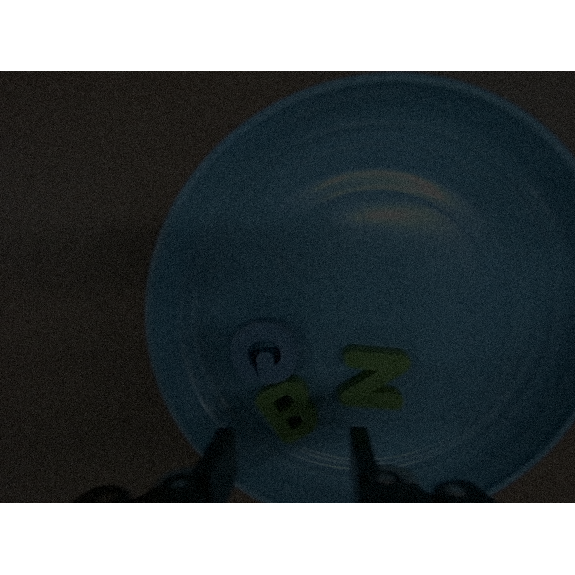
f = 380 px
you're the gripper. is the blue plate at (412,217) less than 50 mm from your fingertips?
no
